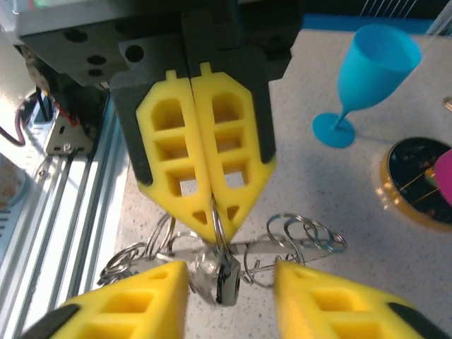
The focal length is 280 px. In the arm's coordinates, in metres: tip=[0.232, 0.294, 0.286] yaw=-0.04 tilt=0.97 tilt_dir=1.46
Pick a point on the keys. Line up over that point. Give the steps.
Keys: at (226, 286)
Going straight down, the gripper lands at: (227, 282)
Gap right in the picture: about 0.000 m
Gap up in the picture: about -0.002 m
Picture right, in the arm's axes = (cos(yaw), sin(yaw)) = (cos(-0.04), sin(-0.04)) = (0.999, -0.040)
Picture up, in the arm's axes = (-sin(yaw), cos(yaw)) = (0.040, 0.999)
Move = gap right * picture right + gap up * picture up = 0.000 * (0.999, -0.040) + (-0.002) * (0.040, 0.999) = (0.000, -0.002) m
Goal = tip + move = (0.232, 0.294) + (0.000, -0.002) = (0.232, 0.292) m
Distance to move = sqrt(0.000^2 + (-0.002)^2) = 0.002 m
Lined up before the move (within 0.02 m)? 0.002 < 0.02, so yes
